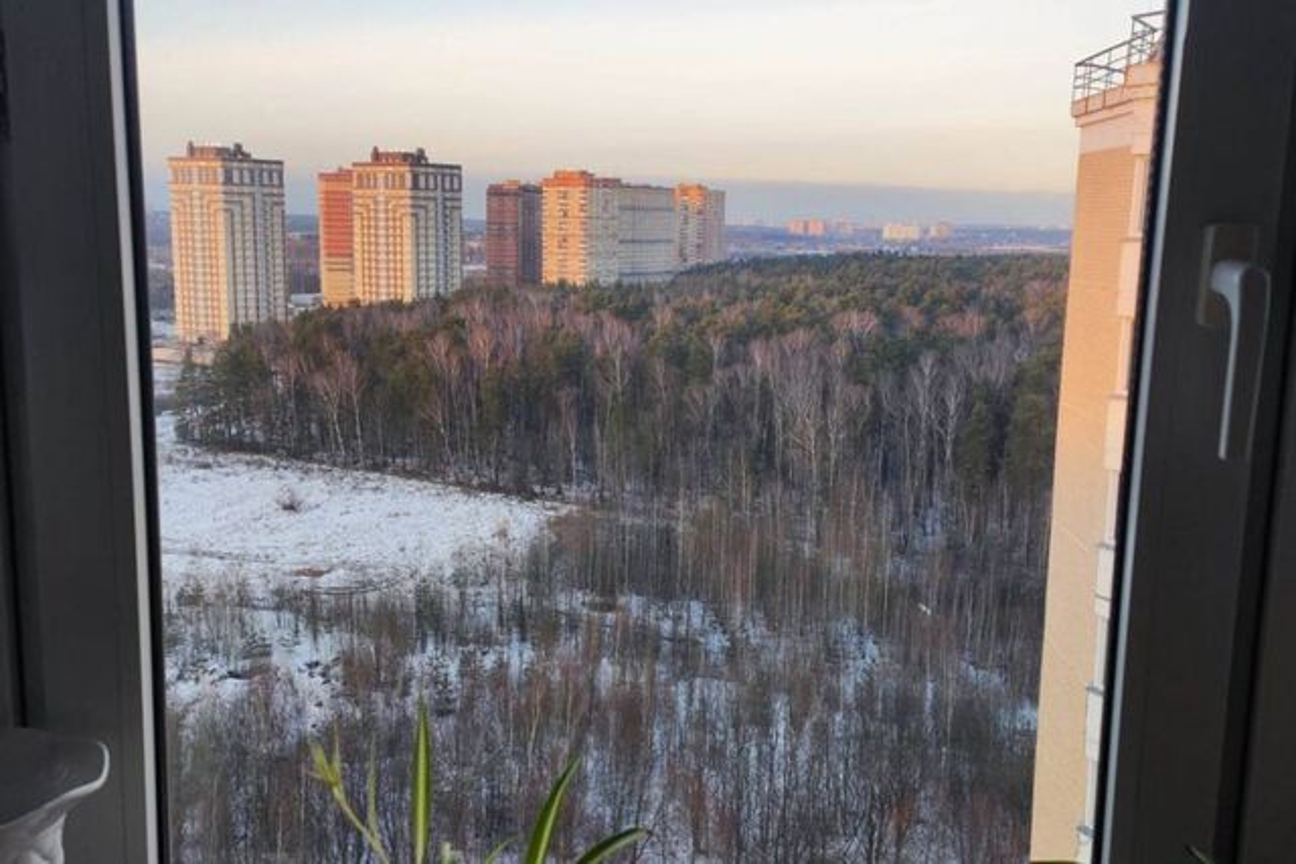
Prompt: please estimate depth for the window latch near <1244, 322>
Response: Close to 1.16 meters.

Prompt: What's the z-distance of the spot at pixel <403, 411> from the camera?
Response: Looks like 1.29 meters.

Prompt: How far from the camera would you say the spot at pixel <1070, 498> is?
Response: Its depth is about 1.27 meters.

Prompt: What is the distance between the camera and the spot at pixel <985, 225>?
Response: Approximately 1.25 meters.

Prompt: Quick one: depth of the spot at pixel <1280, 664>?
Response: It's about 1.21 meters away.

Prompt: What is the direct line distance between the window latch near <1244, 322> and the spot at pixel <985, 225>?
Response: Somewhere around 0.19 meters.

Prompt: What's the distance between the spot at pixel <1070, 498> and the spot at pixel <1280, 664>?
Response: Somewhere around 0.18 meters.

